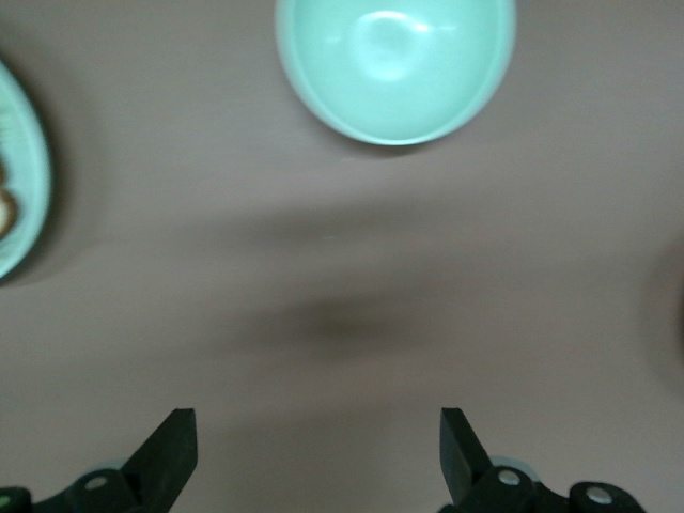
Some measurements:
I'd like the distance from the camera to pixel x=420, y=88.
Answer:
29.1 centimetres
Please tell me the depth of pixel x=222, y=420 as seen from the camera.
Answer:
35.3 centimetres
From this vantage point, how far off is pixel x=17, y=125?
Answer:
28.3 centimetres
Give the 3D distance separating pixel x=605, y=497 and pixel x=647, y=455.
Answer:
38.6 centimetres
